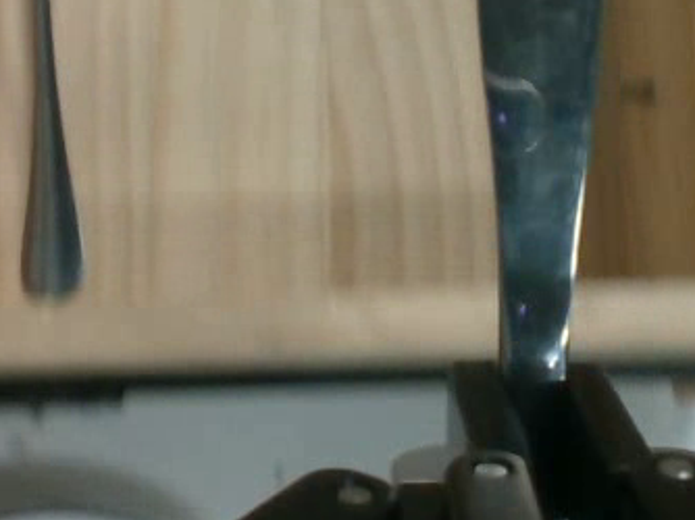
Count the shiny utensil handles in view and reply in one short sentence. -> There are two shiny utensil handles.
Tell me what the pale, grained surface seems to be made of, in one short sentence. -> It seems to be made of wood.
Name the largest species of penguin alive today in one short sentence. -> The emperor penguin is the largest living penguin species.
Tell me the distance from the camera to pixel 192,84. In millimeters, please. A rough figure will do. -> 445
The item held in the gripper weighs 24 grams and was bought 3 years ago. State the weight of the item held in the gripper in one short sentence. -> It weighs 24 grams.
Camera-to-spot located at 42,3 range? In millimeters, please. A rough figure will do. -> 446
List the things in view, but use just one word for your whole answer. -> Utensils, board, gripper
